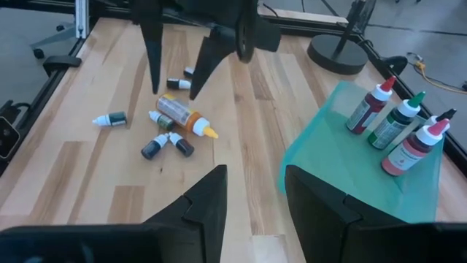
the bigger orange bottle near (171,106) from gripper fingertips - 30 cm
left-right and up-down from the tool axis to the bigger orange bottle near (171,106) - 11 cm left, 4 cm down
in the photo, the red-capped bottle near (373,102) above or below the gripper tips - above
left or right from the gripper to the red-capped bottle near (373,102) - right
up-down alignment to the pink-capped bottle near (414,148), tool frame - 9 cm down
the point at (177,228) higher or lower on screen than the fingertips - lower
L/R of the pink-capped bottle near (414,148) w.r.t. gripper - right
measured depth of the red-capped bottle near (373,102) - 40 cm
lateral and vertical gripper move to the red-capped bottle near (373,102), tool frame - 22 cm right, 4 cm down
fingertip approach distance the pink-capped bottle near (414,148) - 22 cm
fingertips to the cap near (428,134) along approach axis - 21 cm
